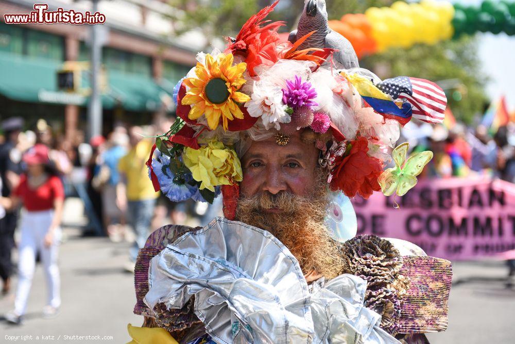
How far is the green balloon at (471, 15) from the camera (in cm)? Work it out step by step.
Edge pixels: (471, 5), (471, 23)
Physical span ≈ 32.0 cm
Span in the image = 23 − 5 = 18 px
Focal length ≈ 590 px
Distance from the camera = focal length × physical span ÷ span in the image = 590 × 32.0 ÷ 18 = 1048.9 cm
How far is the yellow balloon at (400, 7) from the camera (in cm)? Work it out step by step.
Edge pixels: (391, 5), (408, 8)
Physical span ≈ 32.3 cm
Span in the image = √((408 − 391)² + (8 − 5)²) = 17 px
Distance from the camera = focal length × physical span ÷ span in the image = 590 × 32.3 ÷ 17 = 1121.0 cm
